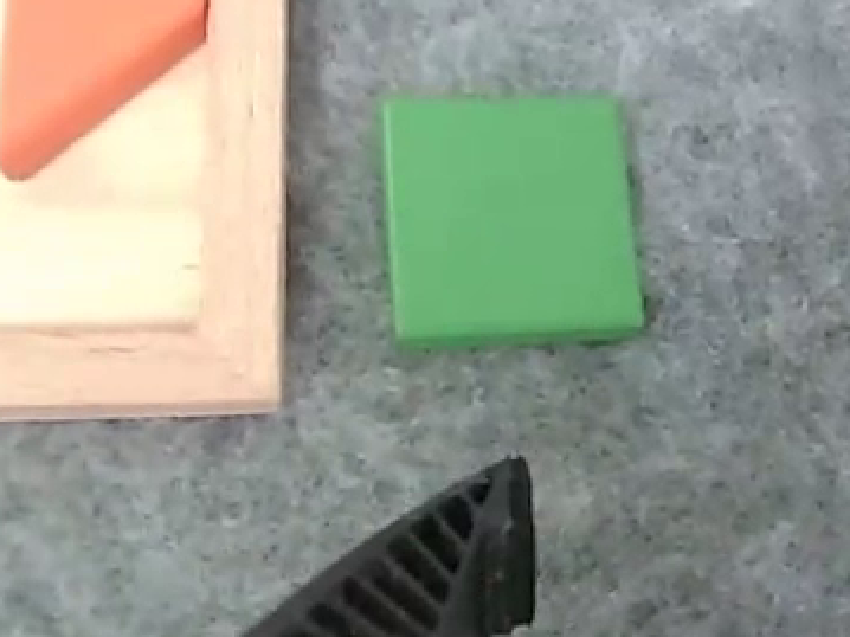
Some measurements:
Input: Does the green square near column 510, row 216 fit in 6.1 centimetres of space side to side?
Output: Yes
